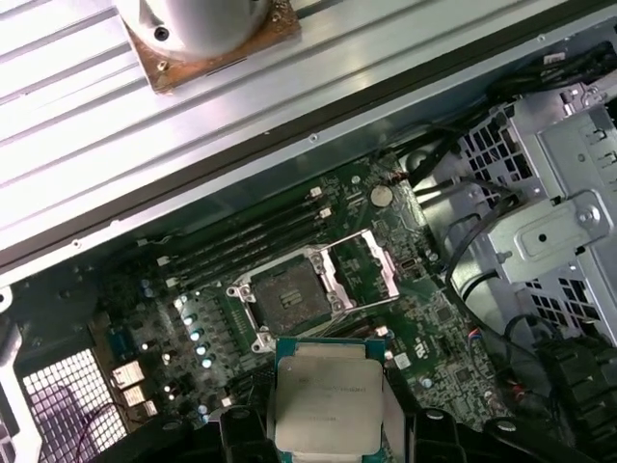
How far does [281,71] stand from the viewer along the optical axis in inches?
14.91

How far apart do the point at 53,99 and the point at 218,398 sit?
0.331 metres

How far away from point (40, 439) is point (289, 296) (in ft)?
0.653

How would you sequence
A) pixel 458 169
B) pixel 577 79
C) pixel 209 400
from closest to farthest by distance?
pixel 577 79, pixel 209 400, pixel 458 169

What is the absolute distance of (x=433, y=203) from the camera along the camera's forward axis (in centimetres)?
36.8

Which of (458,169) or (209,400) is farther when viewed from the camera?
(458,169)

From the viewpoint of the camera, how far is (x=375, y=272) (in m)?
0.351

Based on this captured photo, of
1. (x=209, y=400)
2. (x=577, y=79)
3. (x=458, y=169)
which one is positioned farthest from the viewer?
(x=458, y=169)

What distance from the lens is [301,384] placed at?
153 mm

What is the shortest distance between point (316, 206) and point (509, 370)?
228 mm

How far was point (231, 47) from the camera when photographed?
363 millimetres

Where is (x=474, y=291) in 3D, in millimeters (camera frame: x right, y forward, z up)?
(161, 364, -54)

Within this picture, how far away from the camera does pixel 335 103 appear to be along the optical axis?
0.668ft

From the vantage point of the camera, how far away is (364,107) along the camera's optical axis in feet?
0.670

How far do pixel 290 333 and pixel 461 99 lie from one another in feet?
0.798

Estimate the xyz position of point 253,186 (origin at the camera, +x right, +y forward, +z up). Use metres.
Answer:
(-0.039, 0.281, 0.036)

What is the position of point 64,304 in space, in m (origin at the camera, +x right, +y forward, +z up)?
(-0.167, 0.261, -0.047)

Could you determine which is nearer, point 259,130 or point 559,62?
point 559,62

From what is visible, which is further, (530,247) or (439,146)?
(439,146)

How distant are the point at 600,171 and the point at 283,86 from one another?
27.6cm

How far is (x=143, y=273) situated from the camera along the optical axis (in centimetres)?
34.8

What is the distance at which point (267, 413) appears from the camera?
122 mm

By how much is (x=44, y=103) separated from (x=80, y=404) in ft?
0.945
